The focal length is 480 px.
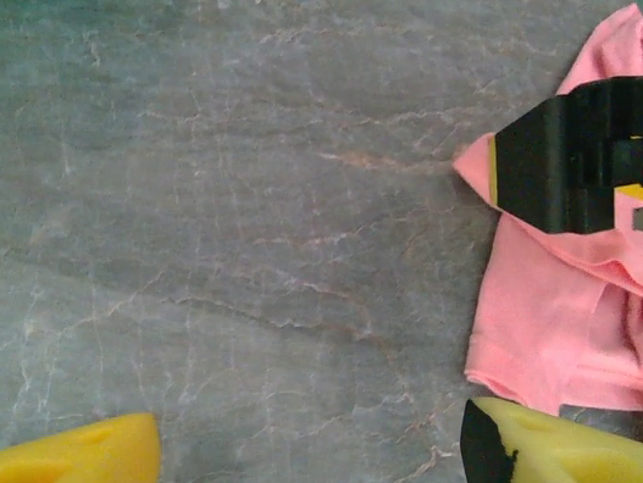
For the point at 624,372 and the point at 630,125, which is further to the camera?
the point at 624,372

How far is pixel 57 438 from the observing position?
0.253ft

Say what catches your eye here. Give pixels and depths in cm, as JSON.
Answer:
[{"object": "pink t-shirt", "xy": [553, 332], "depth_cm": 28.5}]

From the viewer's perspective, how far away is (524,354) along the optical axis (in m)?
0.27

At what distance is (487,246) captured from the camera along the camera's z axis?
29.5 cm

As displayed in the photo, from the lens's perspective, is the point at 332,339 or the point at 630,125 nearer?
the point at 630,125

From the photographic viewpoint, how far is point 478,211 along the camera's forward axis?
0.992 ft

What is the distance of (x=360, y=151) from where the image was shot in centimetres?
28.6

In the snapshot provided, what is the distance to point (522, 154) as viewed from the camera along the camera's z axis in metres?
0.23

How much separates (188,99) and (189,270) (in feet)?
0.32

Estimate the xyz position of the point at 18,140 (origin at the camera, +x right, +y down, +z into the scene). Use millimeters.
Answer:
(-140, -46, 215)

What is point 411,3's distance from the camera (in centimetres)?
35.4

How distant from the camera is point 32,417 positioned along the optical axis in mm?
179

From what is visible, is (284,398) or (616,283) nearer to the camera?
(284,398)

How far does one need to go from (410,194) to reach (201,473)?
0.609 ft

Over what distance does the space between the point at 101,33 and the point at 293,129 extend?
0.11m

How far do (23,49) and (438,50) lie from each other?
0.26 meters

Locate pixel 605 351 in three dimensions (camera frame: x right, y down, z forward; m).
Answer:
(0.170, 0.066, 0.292)
